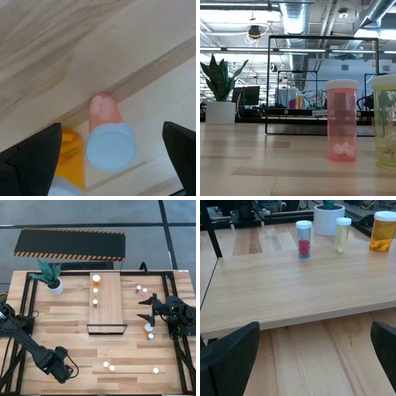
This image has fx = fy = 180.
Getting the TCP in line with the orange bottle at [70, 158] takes 3.0 centimeters to the left and 3.2 centimeters down.
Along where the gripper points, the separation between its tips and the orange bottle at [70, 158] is 1.3 centimeters.
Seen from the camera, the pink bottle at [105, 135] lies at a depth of 9.1 centimeters.
